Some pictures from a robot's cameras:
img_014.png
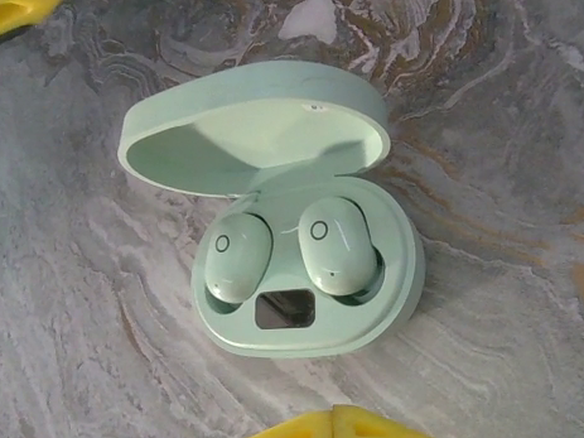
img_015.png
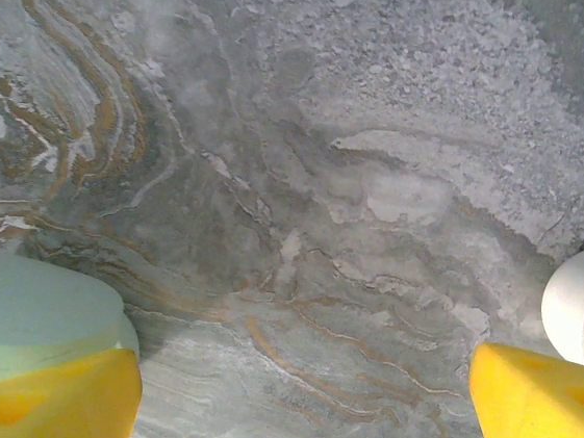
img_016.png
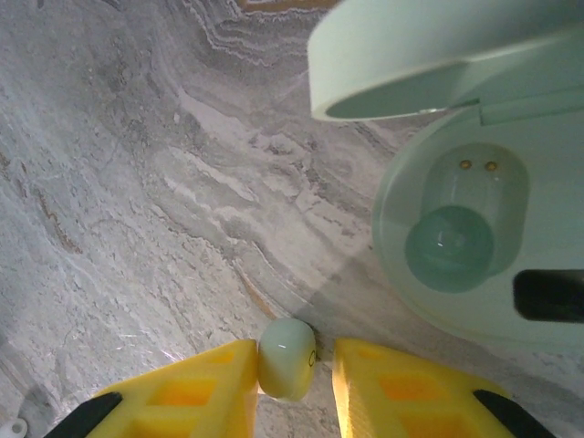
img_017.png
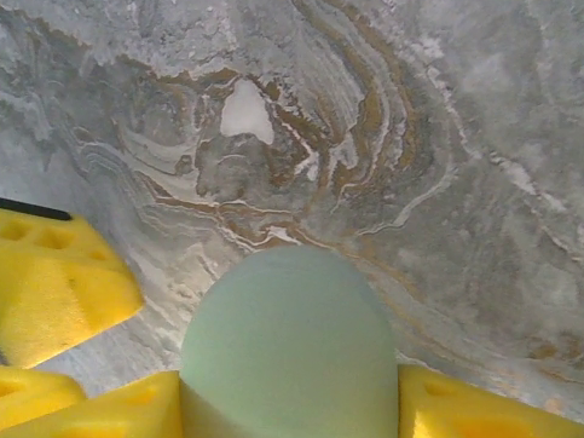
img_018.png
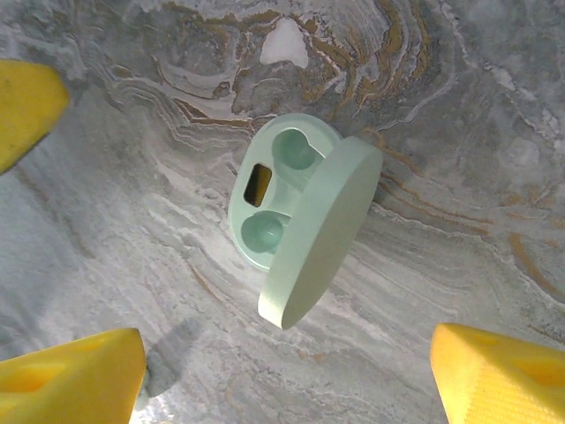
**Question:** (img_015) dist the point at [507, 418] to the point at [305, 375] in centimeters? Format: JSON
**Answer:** {"result_cm": 6.5}

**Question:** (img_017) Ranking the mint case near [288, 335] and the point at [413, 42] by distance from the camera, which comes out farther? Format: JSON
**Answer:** {"result": "point at [413, 42]"}

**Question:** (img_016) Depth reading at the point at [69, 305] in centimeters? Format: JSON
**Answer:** {"result_cm": 14.9}

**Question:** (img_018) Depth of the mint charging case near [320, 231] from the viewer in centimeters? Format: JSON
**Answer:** {"result_cm": 8.1}

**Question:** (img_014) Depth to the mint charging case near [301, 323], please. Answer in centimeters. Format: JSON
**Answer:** {"result_cm": 10.9}

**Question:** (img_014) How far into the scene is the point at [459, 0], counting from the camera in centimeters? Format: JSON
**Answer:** {"result_cm": 12.8}

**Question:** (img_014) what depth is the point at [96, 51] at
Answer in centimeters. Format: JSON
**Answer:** {"result_cm": 21.3}

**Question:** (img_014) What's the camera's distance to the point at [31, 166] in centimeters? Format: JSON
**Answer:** {"result_cm": 21.6}

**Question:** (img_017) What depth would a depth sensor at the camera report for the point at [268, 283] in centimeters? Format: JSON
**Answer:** {"result_cm": 8.1}

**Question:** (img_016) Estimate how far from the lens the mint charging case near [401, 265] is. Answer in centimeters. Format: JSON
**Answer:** {"result_cm": 6.4}

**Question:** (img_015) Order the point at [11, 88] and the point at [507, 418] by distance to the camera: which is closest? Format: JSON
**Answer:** {"result": "point at [507, 418]"}

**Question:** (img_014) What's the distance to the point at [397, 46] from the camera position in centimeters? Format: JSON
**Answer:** {"result_cm": 13.5}

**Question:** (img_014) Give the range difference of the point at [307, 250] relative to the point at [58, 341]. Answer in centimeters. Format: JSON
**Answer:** {"result_cm": -7.2}

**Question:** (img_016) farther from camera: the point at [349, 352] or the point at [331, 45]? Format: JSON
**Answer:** {"result": "point at [349, 352]"}

